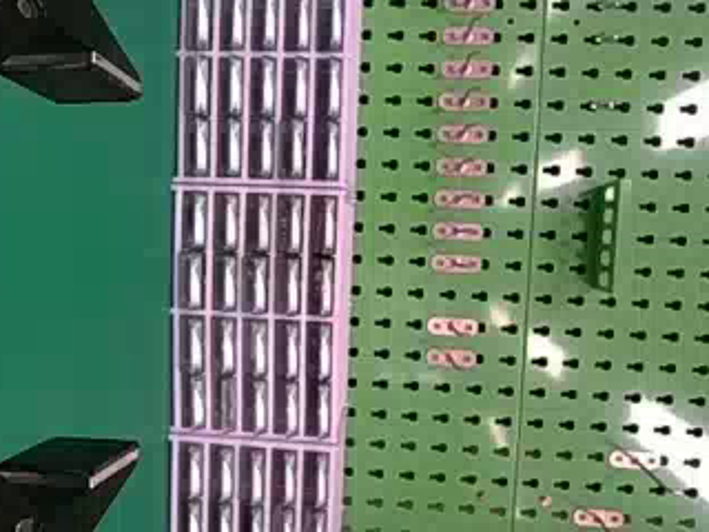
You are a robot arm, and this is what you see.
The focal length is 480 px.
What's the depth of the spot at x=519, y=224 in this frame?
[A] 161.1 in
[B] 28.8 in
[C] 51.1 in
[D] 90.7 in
B
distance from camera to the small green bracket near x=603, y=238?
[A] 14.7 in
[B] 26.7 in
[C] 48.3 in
B
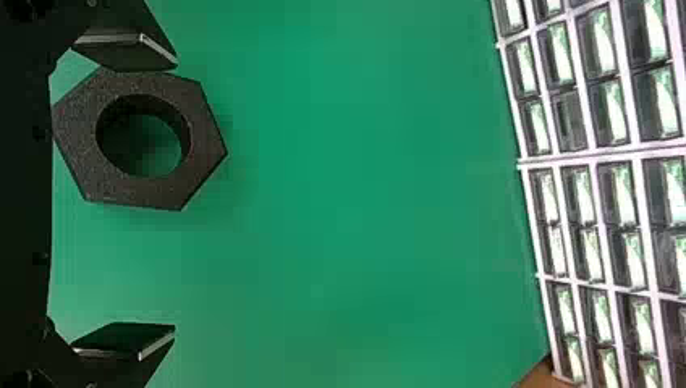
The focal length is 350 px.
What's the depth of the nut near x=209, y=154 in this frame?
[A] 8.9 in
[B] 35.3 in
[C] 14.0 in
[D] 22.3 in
A
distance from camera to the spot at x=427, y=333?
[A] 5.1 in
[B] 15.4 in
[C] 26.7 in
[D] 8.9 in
B
